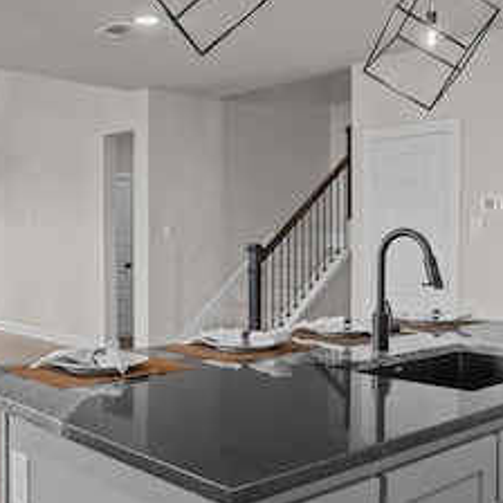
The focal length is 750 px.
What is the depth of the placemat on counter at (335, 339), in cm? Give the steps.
Opposite edges: (292, 335), (370, 340)
True span ~ 27.2 cm
Apparent span = sqrt((370 - 292)**2 + (340 - 335)**2) = 78 px
Depth = focal length * true span / apparent span = 750 * 27.2 / 78 = 261.5 cm
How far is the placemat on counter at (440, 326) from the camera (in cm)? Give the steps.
Opposite edges: (392, 322), (479, 322)
True span ~ 34.6 cm
Apparent span = 479 - 392 = 87 px
Depth = focal length * true span / apparent span = 750 * 34.6 / 87 = 298.3 cm
